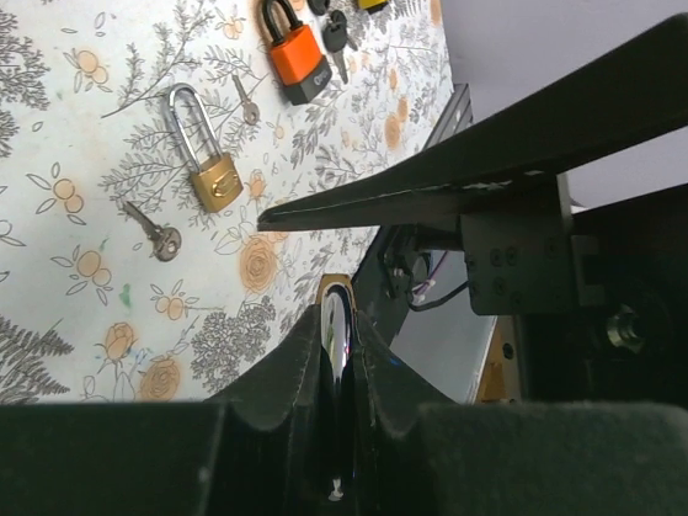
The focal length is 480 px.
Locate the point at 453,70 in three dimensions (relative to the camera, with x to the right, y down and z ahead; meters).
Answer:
(0.169, -0.289, 0.745)

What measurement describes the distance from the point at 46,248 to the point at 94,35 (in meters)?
0.10

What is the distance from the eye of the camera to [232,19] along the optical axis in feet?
0.99

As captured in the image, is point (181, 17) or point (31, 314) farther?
point (181, 17)

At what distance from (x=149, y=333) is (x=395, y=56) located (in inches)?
15.82

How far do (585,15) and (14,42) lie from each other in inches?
25.93

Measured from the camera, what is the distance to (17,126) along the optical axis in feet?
0.65

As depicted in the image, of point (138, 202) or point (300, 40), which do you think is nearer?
point (138, 202)

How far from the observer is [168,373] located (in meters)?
0.28

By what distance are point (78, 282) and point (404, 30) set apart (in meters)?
0.45

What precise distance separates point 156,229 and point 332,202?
0.513 ft

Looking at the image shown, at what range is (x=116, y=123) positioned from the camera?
23.8 cm

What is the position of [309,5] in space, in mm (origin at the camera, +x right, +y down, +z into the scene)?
(-27, -196, 373)

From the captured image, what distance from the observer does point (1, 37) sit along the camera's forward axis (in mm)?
191

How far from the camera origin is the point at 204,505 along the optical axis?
0.03m

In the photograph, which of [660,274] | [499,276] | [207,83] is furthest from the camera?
[207,83]

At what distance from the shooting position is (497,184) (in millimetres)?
133

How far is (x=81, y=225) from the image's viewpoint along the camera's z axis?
226mm

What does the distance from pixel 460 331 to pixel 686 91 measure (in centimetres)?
77.5

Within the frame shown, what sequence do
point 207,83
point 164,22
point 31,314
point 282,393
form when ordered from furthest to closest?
point 207,83 → point 164,22 → point 31,314 → point 282,393

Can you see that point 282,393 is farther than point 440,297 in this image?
No

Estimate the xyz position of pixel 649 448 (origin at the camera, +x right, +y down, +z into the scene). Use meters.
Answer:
(0.020, 0.013, 0.032)

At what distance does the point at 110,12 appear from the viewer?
0.757ft
